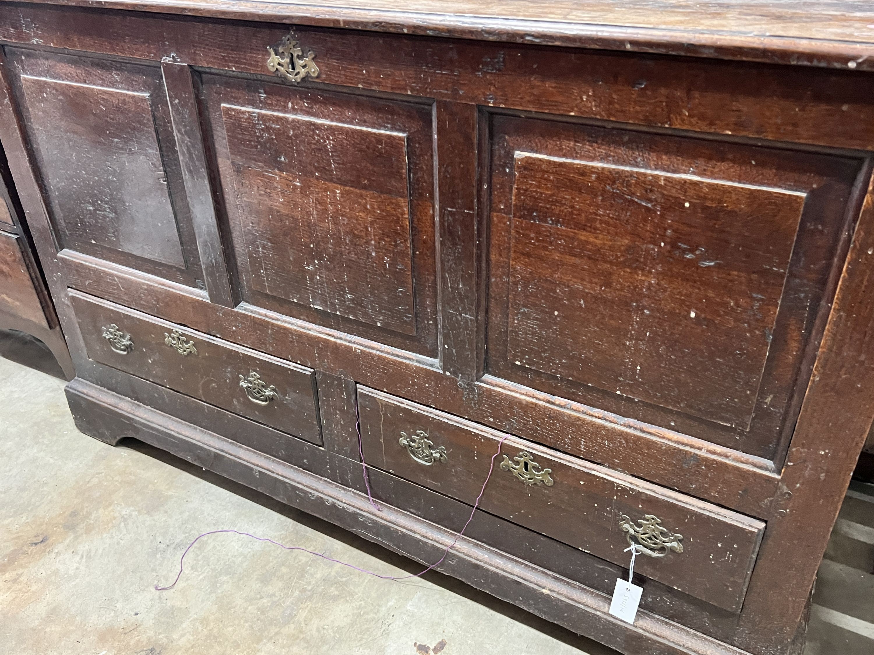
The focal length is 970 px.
Distance from the ornate brass pull located at column 650, row 535 to the drawer front located at column 565, row 499? Give it in centimeters. Round it. Spell it out.

twelve centimetres

Can you estimate how wide the squared panelled front located at column 661, row 273 actually is? Give it in centimeters. Round it. Spell it out.

thirty-seven centimetres

The length of the ornate brass pull located at column 650, row 535 is what? Give it in centimeters. Round it. Spell it out.

nine centimetres

Which is the more faraway one, the squared panelled front located at column 661, row 273 or the drawer front located at column 565, row 499?

the drawer front

Give me the longest visible dimension of the drawer front located at column 565, row 499. Give it in centimeters. Round it. Spell it out.

fifty-four centimetres

